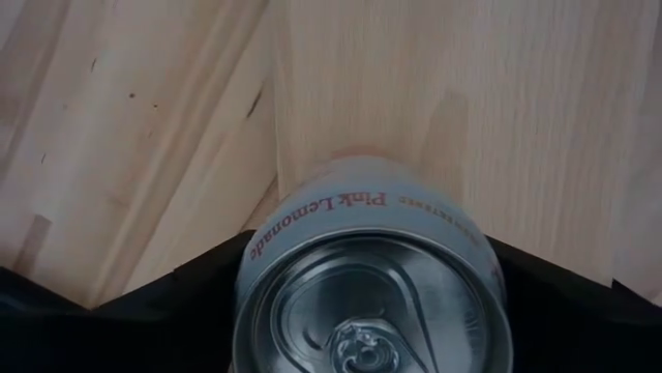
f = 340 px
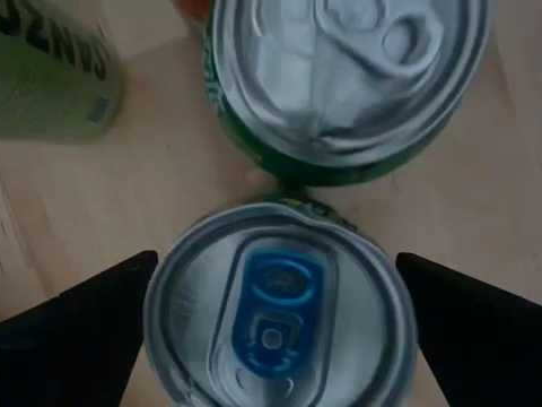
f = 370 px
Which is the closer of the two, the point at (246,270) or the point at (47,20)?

the point at (246,270)

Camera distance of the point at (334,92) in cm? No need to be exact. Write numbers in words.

seven centimetres

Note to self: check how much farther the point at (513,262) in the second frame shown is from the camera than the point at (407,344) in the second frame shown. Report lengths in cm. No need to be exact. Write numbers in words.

thirteen centimetres

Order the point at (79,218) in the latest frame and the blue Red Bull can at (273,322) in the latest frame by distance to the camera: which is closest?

the blue Red Bull can at (273,322) in the latest frame

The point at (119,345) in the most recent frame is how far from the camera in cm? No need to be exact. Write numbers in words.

eight centimetres

